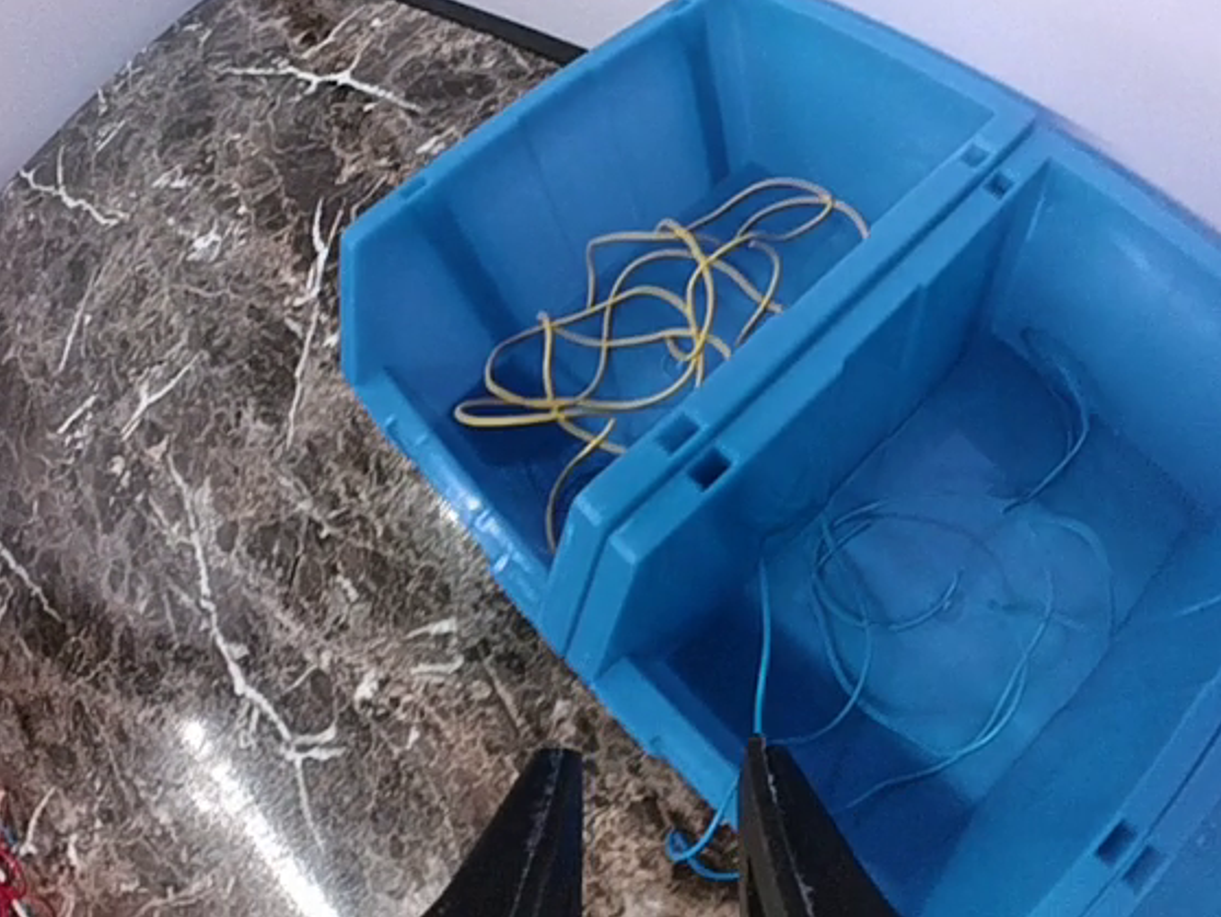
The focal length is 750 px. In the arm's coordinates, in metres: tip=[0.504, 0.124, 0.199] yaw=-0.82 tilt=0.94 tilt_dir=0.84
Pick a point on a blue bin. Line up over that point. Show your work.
Blue bin: at (1167, 561)
Where the gripper would land: (713, 771)
Error right in the image ~ 0.187 m
Error up in the image ~ 0.063 m
Image right, in the arm's axes = (cos(yaw), sin(yaw)) = (cos(-0.82), sin(-0.82)) = (0.682, -0.731)
Image up, in the arm's axes = (-sin(yaw), cos(yaw)) = (0.731, 0.682)
Move = error right * image right + error up * image up = 0.187 * (0.682, -0.731) + 0.063 * (0.731, 0.682) = (0.174, -0.094) m
Goal = tip + move = (0.504, 0.124) + (0.174, -0.094) = (0.678, 0.030) m
Distance to move = sqrt(0.174**2 + (-0.094)**2) = 0.198 m
Lined up to begin with (within 0.02 m)? 0.198 >= 0.02, so no
